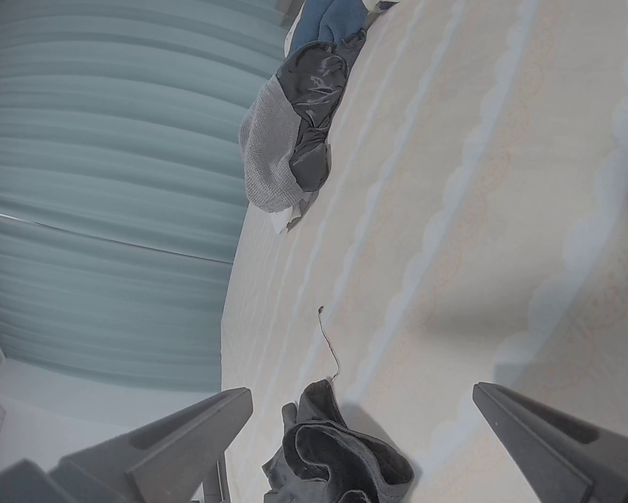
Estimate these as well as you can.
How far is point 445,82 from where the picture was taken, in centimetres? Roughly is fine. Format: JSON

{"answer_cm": 14}

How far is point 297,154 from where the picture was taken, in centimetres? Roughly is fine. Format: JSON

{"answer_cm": 32}

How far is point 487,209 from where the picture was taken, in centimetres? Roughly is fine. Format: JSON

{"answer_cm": 10}

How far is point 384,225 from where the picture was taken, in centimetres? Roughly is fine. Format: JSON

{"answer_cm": 18}

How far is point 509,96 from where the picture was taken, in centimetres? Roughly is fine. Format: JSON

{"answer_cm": 9}

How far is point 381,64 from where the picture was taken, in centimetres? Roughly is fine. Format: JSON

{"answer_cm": 24}

